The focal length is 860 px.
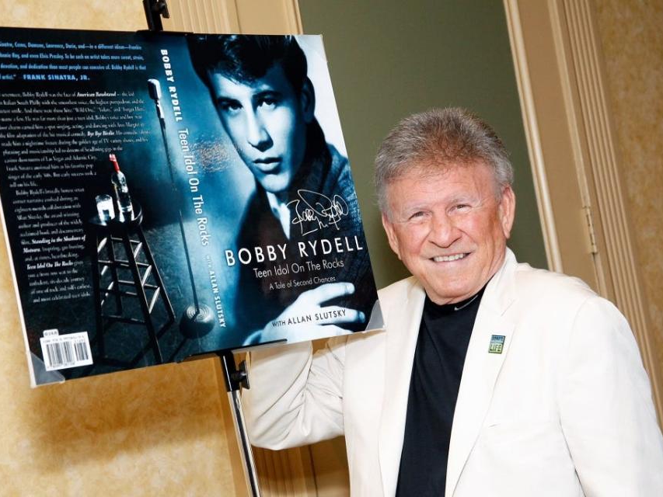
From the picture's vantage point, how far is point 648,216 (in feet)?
9.13

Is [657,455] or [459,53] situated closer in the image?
[657,455]

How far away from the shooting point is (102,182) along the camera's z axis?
4.19 ft

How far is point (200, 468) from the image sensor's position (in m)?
1.86

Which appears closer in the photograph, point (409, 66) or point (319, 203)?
point (319, 203)

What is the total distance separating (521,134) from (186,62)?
4.35ft

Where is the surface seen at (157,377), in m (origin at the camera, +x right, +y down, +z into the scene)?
(-0.37, 0.28, 1.84)

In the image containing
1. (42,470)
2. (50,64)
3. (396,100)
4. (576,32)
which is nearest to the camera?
(50,64)

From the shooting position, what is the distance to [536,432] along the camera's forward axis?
4.63 feet

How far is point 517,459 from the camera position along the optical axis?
4.62 feet

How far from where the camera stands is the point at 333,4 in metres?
2.13

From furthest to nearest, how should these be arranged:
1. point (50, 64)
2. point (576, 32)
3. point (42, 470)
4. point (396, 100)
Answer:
point (576, 32) > point (396, 100) > point (42, 470) > point (50, 64)

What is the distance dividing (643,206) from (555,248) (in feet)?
1.61

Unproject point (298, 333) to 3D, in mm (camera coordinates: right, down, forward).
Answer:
(-53, 139, 1408)

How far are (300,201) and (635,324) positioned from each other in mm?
1566

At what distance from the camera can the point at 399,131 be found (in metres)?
1.58

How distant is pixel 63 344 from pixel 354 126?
1.12m

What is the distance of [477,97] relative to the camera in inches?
93.6

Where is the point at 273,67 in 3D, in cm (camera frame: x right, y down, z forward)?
(-10, -31, 148)

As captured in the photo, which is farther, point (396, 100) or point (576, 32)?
point (576, 32)

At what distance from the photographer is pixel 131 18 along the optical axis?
6.14 feet

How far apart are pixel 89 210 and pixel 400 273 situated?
1068 mm

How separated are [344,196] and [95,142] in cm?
44
